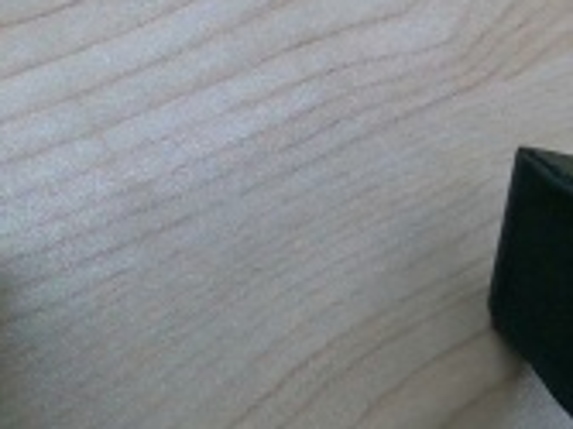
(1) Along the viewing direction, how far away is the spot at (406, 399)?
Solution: 10 cm.
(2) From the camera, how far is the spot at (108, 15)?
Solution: 12 cm.
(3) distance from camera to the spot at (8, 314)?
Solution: 10 cm.
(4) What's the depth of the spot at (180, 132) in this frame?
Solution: 11 cm.
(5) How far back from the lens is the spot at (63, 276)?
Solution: 10 cm.
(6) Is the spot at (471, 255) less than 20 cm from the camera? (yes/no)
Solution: Yes.
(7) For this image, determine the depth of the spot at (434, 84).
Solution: 12 cm.
